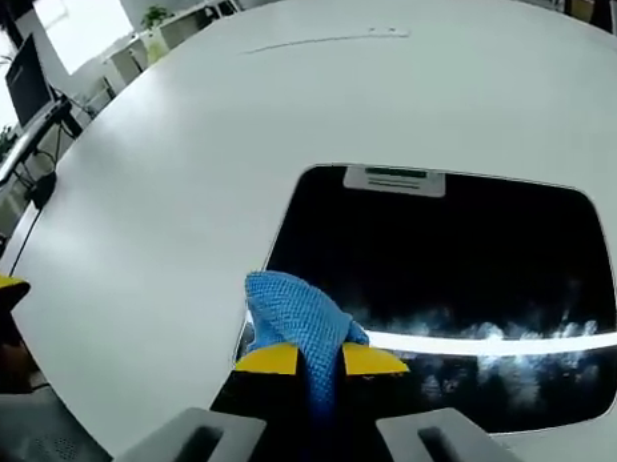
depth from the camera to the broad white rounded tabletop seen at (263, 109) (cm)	29.3
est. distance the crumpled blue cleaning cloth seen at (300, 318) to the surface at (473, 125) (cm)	22.2
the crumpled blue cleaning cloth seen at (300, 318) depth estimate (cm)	10.5
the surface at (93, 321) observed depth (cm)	18.3
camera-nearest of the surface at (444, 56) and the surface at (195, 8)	surface at (444, 56)
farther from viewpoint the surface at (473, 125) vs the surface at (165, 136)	surface at (165, 136)
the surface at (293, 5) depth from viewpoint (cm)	71.4
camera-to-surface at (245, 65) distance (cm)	40.4
